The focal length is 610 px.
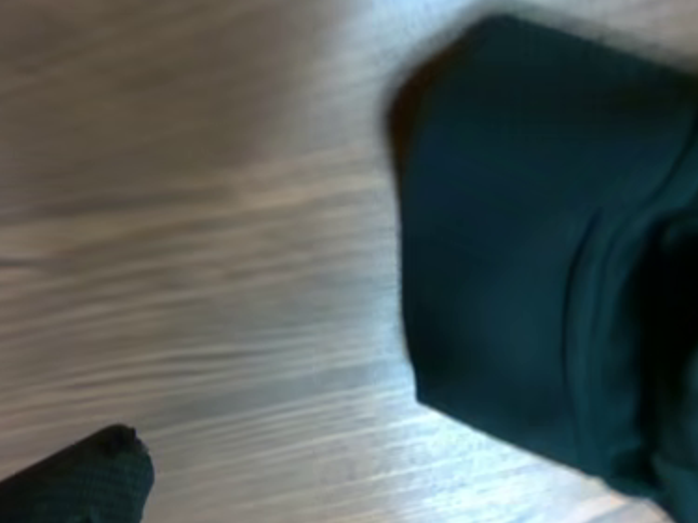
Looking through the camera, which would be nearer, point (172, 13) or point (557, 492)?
point (172, 13)

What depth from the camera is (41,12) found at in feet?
0.499

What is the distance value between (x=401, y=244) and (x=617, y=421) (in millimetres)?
100

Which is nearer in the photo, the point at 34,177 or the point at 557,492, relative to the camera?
the point at 34,177

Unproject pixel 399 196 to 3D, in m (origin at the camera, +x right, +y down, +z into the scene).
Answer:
(0.015, -0.019, 0.175)

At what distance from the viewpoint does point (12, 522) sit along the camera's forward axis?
0.240 ft

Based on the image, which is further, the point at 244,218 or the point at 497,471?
the point at 497,471

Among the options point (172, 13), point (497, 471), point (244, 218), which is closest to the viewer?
point (172, 13)

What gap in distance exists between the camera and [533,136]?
15.6 centimetres

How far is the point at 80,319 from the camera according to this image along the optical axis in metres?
0.190

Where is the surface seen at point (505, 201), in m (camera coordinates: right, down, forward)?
(0.044, -0.017, 0.165)

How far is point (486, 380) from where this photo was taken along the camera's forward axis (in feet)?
0.637

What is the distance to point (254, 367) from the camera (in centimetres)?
20.0

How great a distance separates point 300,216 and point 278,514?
120 mm

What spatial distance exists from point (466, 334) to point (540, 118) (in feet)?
0.233

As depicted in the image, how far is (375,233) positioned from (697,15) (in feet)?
0.359

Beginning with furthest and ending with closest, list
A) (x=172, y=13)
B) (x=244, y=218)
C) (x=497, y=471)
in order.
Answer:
(x=497, y=471), (x=244, y=218), (x=172, y=13)

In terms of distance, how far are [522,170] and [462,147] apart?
0.018m

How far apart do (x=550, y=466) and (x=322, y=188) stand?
14.3 centimetres

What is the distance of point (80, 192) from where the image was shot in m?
0.173

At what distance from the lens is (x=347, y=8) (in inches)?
5.99

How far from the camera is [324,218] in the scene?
17.8 cm

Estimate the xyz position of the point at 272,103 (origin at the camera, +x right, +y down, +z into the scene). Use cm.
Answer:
(-2.0, -4.2, 16.3)
